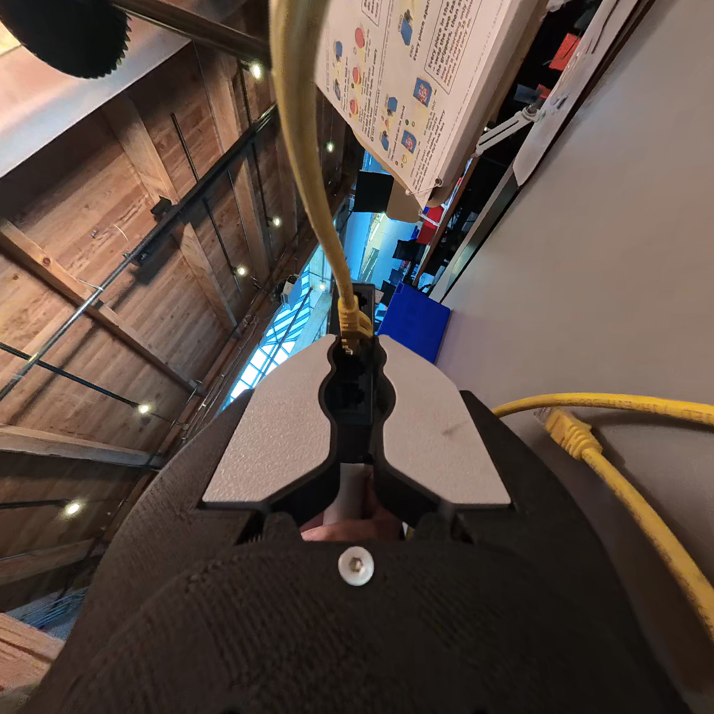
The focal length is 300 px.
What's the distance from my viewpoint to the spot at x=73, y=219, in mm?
That's 2457 millimetres.
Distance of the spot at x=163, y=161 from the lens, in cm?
I'd estimate 304.5 centimetres.
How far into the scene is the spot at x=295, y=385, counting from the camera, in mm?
I'd estimate 96 millimetres.
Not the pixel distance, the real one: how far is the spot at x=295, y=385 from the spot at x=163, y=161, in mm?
roughly 4059 millimetres
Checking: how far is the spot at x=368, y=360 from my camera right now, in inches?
5.2 inches from the camera.
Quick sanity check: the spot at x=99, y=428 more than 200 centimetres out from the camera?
Yes.
